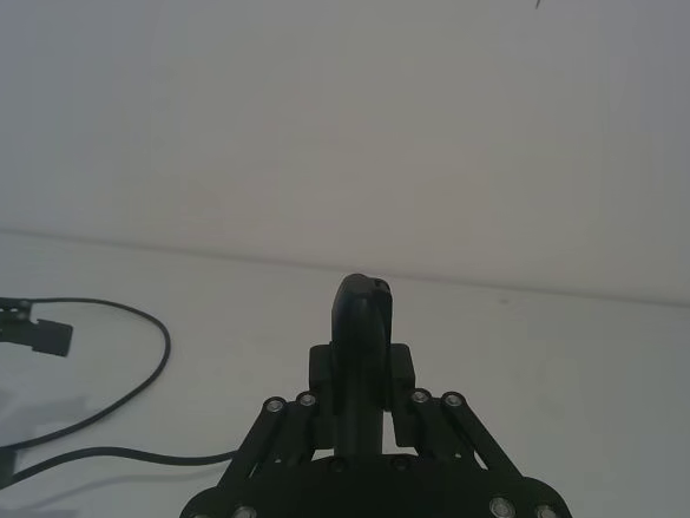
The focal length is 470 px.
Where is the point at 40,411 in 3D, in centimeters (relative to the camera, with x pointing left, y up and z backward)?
(22.8, -11.4, -34.0)

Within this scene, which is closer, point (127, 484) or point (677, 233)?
point (127, 484)

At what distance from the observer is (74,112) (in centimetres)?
55.8

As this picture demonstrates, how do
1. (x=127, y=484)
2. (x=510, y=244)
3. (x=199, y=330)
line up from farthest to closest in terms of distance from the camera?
(x=510, y=244), (x=199, y=330), (x=127, y=484)

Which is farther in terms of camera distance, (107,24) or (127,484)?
(107,24)

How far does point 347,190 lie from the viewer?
23.03 inches

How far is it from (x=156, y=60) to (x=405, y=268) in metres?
0.391

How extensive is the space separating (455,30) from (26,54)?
0.483 m

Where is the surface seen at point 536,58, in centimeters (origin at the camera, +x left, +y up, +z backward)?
(-20.2, 21.3, -49.1)

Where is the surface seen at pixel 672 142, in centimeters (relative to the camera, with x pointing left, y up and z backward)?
(-35.0, 12.5, -49.5)

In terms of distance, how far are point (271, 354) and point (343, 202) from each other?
247 mm

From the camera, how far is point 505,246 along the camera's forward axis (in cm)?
59.0

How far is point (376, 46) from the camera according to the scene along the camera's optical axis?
1.638 ft

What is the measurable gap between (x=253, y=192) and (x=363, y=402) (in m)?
0.486

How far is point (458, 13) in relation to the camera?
47.8 centimetres

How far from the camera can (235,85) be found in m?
0.535

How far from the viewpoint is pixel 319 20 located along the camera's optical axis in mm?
490

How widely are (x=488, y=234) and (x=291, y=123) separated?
279 mm

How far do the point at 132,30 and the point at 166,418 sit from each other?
0.419 metres

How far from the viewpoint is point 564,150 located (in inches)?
20.73

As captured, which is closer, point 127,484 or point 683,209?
point 127,484

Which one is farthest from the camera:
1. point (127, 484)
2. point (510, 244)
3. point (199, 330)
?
point (510, 244)

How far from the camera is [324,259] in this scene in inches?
24.56
